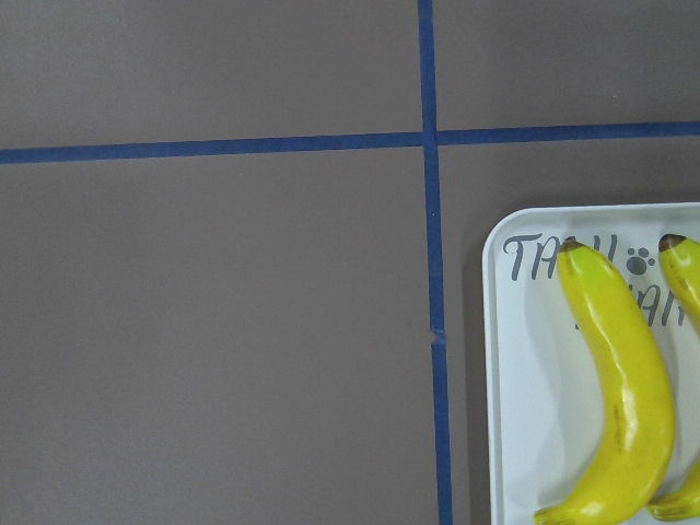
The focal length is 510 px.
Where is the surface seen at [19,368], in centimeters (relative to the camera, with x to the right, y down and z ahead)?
(-23.0, 7.1, 35.2)

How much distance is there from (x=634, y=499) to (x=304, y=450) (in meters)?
0.218

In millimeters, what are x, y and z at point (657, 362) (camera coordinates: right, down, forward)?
(194, 61, 320)

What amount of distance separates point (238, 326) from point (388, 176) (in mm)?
146

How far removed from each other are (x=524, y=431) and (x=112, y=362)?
0.289 meters

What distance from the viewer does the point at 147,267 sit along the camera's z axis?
0.350m

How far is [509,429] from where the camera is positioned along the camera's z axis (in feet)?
1.154

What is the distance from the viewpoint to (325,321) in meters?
0.351

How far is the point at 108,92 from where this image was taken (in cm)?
34.7

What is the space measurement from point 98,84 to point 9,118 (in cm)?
6.7

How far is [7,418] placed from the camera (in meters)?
0.353

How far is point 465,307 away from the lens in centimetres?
35.1

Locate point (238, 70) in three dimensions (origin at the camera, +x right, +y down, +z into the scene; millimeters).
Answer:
(-76, -133, 347)

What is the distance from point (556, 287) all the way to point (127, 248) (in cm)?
29.6

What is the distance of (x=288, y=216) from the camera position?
350mm

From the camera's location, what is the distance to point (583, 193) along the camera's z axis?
0.349 meters

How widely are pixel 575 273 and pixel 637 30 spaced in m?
0.177

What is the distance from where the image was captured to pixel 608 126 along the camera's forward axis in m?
0.348
